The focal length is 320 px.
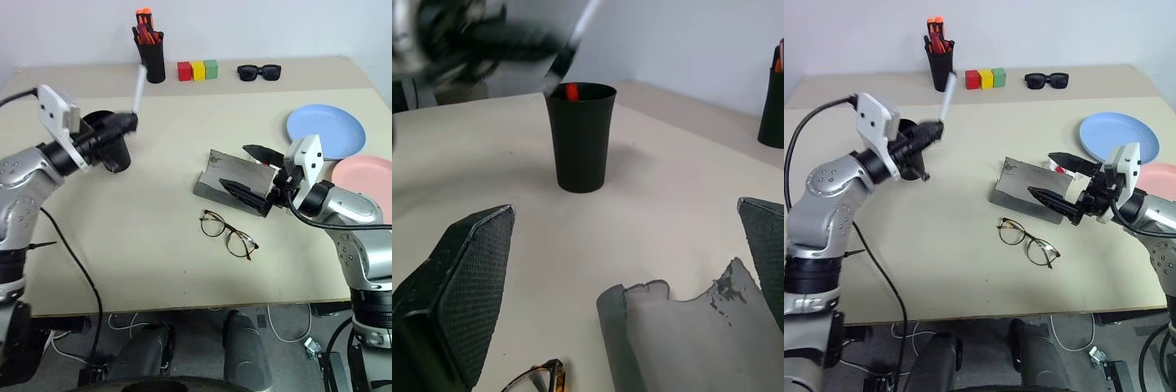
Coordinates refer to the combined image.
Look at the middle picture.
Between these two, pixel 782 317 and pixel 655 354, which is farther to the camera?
pixel 655 354

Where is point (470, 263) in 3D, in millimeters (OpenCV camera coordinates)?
(-25, 14, 69)

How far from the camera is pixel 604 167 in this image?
0.40 meters

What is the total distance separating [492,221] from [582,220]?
0.862 feet

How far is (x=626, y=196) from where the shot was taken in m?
0.39

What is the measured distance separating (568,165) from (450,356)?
31.7 cm

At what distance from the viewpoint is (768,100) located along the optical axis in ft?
1.67

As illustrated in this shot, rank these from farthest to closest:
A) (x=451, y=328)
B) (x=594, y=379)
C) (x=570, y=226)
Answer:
(x=570, y=226), (x=594, y=379), (x=451, y=328)

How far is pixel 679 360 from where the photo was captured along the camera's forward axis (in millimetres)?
206

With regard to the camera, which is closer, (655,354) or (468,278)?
(468,278)

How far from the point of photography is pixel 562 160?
371mm

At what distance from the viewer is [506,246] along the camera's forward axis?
95mm

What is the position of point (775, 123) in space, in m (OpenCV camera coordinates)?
(0.302, -0.117, 0.507)

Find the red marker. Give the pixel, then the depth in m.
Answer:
(571, 90), 0.360 m

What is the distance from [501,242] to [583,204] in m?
0.28

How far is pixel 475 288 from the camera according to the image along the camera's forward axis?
71 mm

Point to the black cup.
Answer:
(581, 135)

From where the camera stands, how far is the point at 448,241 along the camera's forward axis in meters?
0.07

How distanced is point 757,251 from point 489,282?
0.242 feet
